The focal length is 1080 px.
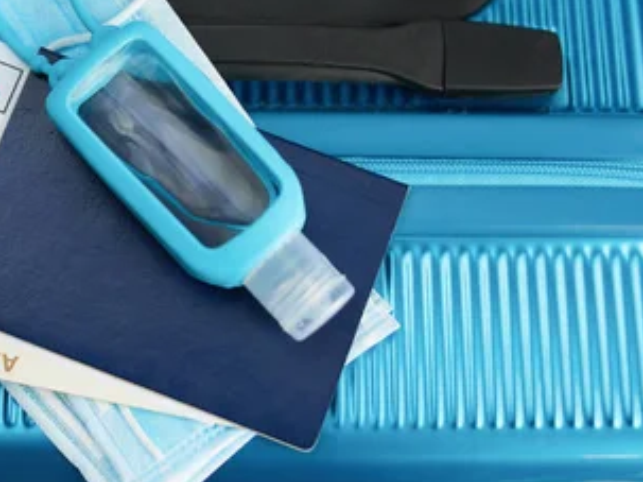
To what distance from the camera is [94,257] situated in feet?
1.62

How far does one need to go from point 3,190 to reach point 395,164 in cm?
19

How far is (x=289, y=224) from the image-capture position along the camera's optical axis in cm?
47

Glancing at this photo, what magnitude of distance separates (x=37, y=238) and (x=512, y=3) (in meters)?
0.28

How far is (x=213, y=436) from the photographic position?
1.62 feet

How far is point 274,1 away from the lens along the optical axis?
1.89 ft

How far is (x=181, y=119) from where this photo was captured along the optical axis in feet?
1.65

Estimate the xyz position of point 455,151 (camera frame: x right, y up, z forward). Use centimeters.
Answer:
(7, 4, 55)

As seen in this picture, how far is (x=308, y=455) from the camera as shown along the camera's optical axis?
1.67 feet

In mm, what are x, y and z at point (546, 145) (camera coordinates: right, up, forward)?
(111, 48, 552)

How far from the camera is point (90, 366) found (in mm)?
487

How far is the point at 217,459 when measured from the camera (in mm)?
494

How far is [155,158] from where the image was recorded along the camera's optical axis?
0.50 m

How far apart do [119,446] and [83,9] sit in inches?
8.3

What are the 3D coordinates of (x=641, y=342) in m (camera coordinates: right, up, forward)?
(0.15, -0.05, 0.53)

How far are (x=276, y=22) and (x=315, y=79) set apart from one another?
1.6 inches

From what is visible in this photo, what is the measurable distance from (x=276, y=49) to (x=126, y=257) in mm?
128

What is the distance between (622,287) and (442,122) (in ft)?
0.38
